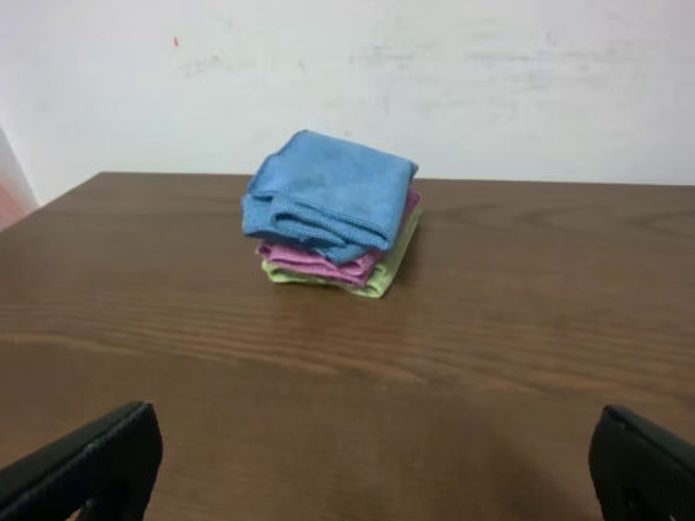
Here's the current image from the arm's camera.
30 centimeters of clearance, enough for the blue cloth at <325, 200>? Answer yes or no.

yes

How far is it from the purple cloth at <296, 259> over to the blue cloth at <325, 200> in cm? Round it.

6 centimeters

